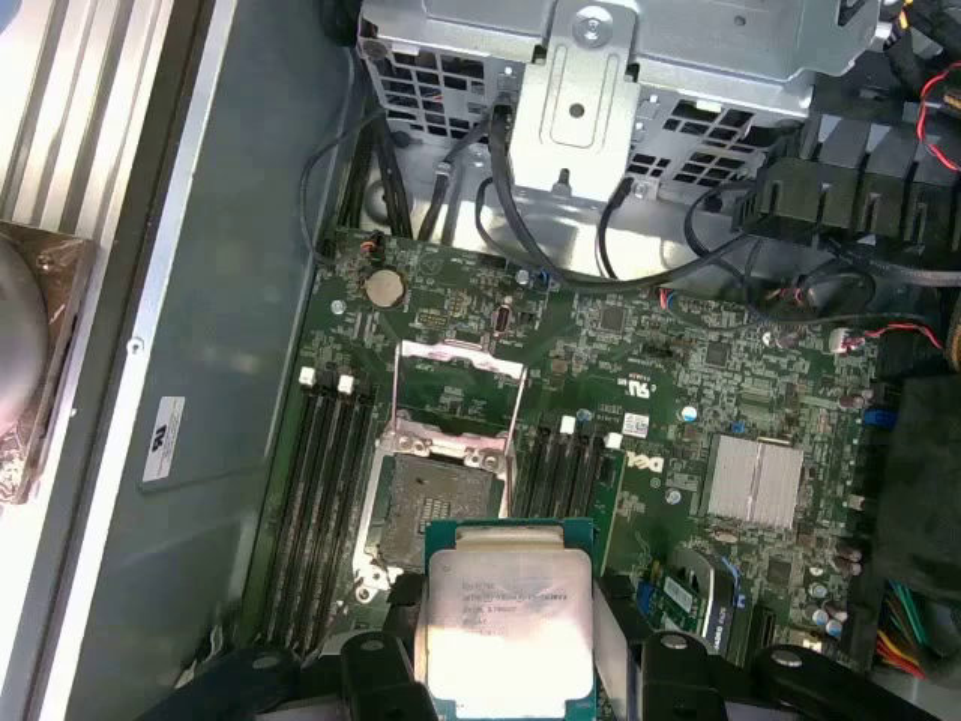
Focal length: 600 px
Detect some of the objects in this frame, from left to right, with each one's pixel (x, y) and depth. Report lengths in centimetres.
- black memory slot: [299, 484]; 31.5 cm
- black memory slot: [323, 484]; 31.4 cm
- black memory slot: [332, 544]; 31.1 cm
- black cable: [353, 197]; 34.1 cm
- black cable: [392, 182]; 33.6 cm
- black cable: [427, 229]; 33.7 cm
- black memory slot: [523, 505]; 31.0 cm
- black memory slot: [544, 482]; 31.1 cm
- black memory slot: [589, 470]; 30.8 cm
- black cable: [623, 190]; 32.5 cm
- green computer motherboard: [631, 415]; 31.5 cm
- black cable: [691, 238]; 30.9 cm
- silver heatsink: [750, 481]; 30.2 cm
- black cable: [910, 275]; 23.3 cm

